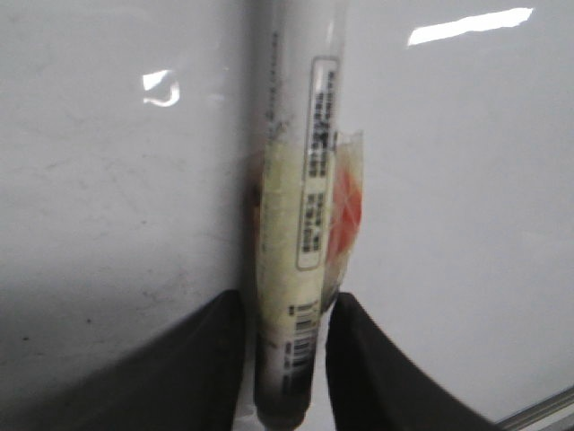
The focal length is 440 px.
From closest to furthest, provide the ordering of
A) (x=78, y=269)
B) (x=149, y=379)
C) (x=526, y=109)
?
(x=149, y=379)
(x=78, y=269)
(x=526, y=109)

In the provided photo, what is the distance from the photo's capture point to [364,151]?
120mm

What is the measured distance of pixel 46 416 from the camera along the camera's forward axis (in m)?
0.109

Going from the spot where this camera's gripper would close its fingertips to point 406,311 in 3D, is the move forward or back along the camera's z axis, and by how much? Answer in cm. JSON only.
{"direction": "forward", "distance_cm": 2.6}

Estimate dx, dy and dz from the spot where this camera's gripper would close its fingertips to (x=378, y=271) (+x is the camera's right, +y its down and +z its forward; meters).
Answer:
(0.028, -0.011, 0.017)

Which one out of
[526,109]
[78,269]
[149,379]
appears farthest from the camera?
[526,109]

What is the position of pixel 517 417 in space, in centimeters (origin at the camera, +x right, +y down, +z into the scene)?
(9.6, 9.1, 18.5)

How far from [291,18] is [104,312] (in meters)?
0.079

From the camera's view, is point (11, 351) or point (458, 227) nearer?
point (11, 351)

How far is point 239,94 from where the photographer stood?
10.3 cm

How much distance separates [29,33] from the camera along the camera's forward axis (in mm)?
86

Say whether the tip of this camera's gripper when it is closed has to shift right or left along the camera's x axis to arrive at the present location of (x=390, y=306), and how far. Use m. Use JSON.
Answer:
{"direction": "right", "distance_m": 0.033}

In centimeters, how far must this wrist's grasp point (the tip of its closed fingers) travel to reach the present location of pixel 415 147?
6.1

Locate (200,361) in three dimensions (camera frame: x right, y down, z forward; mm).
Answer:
(-16, 29, 79)

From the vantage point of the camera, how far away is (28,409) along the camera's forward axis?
10.7 centimetres

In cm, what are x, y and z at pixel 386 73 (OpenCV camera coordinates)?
(2.6, -3.2, 11.6)

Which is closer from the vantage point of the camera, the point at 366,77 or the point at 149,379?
the point at 149,379

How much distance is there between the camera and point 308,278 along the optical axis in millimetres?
93

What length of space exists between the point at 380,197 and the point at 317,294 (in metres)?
0.042

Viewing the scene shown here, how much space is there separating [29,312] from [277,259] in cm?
5.8

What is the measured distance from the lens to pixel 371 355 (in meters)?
0.083

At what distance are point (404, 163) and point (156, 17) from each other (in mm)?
74

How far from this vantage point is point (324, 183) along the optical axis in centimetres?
8.8

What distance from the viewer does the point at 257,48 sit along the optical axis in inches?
4.01

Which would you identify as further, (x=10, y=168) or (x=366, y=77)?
(x=366, y=77)

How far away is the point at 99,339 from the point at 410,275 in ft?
0.296

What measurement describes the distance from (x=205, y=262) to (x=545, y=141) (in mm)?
114
